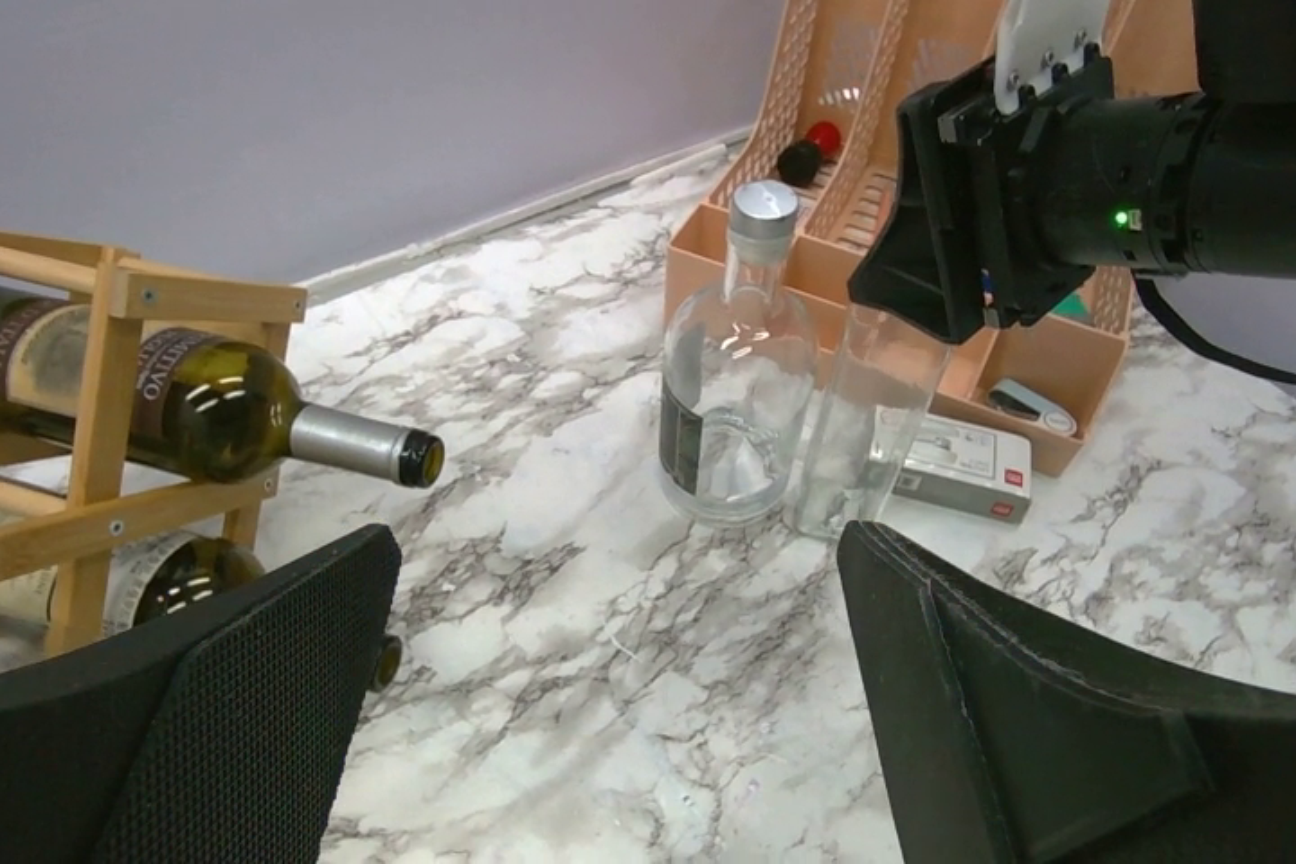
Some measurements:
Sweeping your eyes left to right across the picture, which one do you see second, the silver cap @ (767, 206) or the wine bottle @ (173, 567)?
the silver cap
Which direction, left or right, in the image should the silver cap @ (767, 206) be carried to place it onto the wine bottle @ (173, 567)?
left
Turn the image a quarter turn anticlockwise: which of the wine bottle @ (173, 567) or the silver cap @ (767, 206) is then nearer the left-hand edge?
the silver cap
